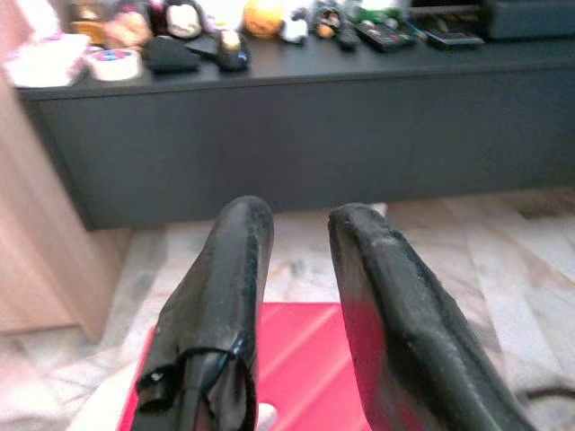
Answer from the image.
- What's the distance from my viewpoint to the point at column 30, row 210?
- 67 cm
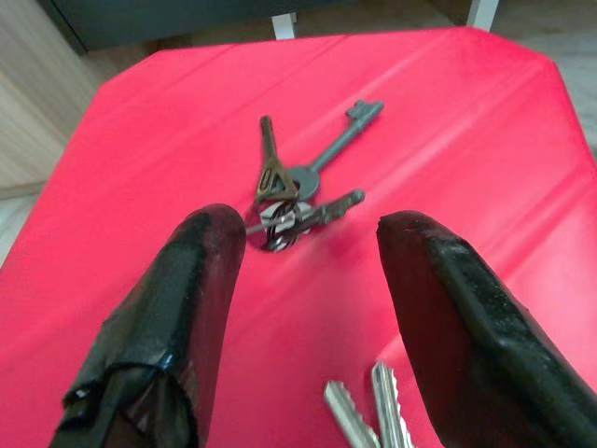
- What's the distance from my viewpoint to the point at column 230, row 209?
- 11 cm
